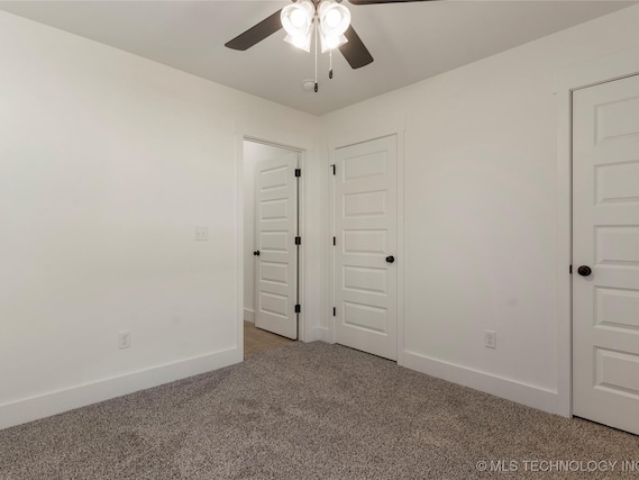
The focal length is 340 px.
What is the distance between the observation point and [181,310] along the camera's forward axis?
2.76 meters

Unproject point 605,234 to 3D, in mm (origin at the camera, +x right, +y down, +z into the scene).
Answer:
(1706, -34, 2019)

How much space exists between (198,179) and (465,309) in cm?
240

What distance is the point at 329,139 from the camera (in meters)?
3.65

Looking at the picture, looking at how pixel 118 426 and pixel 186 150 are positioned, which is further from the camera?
pixel 186 150

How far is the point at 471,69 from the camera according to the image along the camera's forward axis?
2582 mm

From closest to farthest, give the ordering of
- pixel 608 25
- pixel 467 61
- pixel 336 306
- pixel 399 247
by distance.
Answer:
pixel 608 25 → pixel 467 61 → pixel 399 247 → pixel 336 306

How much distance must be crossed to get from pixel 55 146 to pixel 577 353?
357 cm

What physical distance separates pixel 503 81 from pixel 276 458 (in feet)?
9.21

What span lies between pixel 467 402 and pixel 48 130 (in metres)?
3.28

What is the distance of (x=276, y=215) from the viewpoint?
395 centimetres

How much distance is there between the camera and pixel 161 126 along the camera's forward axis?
2.66 m

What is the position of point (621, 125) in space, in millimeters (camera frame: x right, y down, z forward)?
(1747, -663, 1959)

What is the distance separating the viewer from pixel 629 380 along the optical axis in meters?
1.96

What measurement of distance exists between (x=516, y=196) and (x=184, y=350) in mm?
2772

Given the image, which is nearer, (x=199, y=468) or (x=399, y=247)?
(x=199, y=468)

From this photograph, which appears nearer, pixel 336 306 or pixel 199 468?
pixel 199 468

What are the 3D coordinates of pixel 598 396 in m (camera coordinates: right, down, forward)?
(1.69, 0.95, 2.05)

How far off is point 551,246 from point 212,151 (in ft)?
8.75

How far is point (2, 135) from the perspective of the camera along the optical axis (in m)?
2.03

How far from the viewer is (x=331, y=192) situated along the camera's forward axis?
11.9 feet

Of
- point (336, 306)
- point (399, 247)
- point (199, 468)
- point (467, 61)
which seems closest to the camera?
point (199, 468)

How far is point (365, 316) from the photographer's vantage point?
3.35 metres
